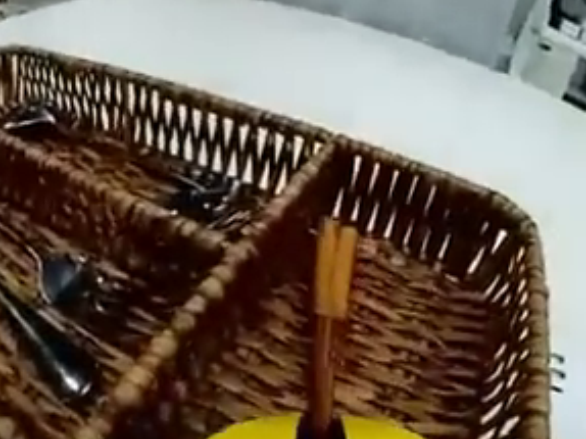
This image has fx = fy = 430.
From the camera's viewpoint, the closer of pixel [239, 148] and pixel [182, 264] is pixel [182, 264].
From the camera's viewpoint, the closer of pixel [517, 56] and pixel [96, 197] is pixel [96, 197].
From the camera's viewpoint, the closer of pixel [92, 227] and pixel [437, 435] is pixel [437, 435].
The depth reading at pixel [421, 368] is 153mm.
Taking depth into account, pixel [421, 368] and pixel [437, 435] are 29mm apart.
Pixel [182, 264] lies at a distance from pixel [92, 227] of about 47mm.
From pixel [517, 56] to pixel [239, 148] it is 1991mm.
